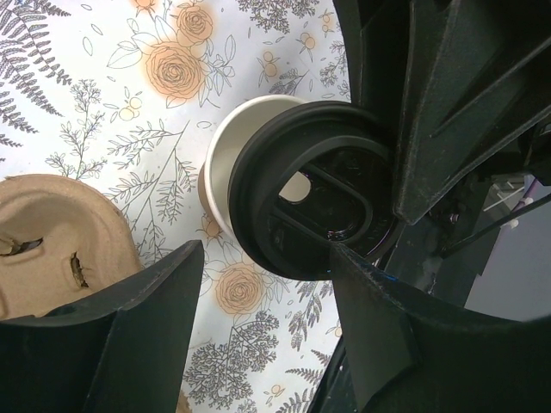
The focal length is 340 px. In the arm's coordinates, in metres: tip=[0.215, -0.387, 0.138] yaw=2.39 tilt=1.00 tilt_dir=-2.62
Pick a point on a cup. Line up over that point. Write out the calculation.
Cup: at (251, 115)
Spot straight below the gripper: (265, 250)
Gap right in the image: about 0.002 m
Gap up in the image: about 0.069 m
Image right, in the arm's axes = (cos(yaw), sin(yaw)) = (cos(2.39), sin(2.39)) = (-0.731, 0.683)
Image up, in the arm's axes = (-sin(yaw), cos(yaw)) = (-0.683, -0.731)
Move = gap right * image right + gap up * image up = 0.002 * (-0.731, 0.683) + 0.069 * (-0.683, -0.731) = (-0.049, -0.049) m
Goal = tip + move = (0.215, -0.387) + (-0.049, -0.049) = (0.166, -0.436) m
Length of the move = sqrt((-0.049)^2 + (-0.049)^2) = 0.069 m
Lined up before moving (within 0.02 m)? 0.069 >= 0.02, so no
